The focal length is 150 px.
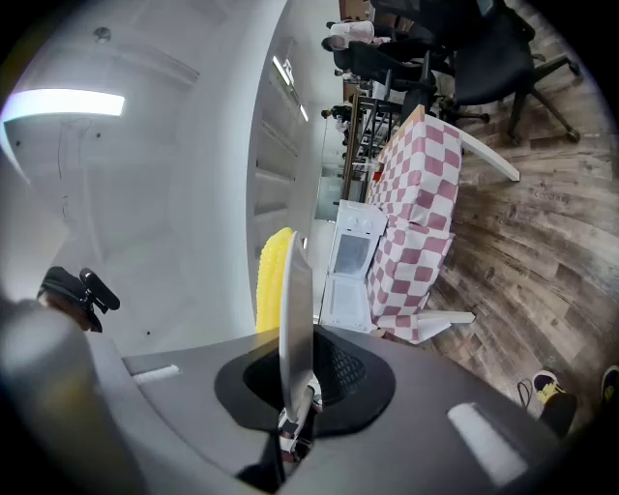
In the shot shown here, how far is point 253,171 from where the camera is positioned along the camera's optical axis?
67.33 inches

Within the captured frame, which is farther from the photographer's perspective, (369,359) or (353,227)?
(353,227)

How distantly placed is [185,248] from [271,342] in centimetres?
301.2

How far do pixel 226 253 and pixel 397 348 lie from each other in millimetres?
2406

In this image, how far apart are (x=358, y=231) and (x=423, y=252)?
343mm

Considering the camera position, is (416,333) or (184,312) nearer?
(416,333)

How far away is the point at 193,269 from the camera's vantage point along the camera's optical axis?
2.31 m

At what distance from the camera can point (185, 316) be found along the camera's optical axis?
2.31 m

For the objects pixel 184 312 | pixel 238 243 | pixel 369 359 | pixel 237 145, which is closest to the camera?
pixel 369 359

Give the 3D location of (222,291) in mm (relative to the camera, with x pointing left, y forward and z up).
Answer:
(1562, 2389, -735)

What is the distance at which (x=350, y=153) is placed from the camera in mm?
1321

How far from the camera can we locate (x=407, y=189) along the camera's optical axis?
0.51 meters

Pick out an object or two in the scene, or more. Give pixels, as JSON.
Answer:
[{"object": "plate", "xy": [296, 318]}, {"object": "corn", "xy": [271, 281]}]

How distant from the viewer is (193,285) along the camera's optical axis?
2.47 meters

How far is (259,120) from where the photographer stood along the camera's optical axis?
4.745ft

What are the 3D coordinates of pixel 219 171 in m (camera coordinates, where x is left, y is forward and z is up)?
(1.220, 1.661, 1.083)

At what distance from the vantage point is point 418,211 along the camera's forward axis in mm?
477

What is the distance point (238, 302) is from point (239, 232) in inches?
51.60
